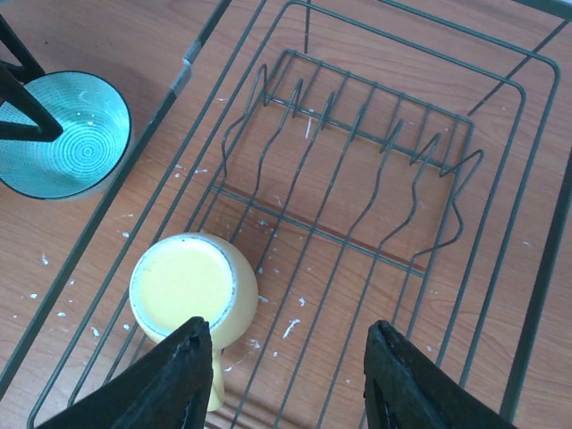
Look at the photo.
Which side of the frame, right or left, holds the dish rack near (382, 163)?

Right

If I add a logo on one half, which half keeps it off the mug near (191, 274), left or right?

Right

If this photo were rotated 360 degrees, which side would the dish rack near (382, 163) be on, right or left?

Right

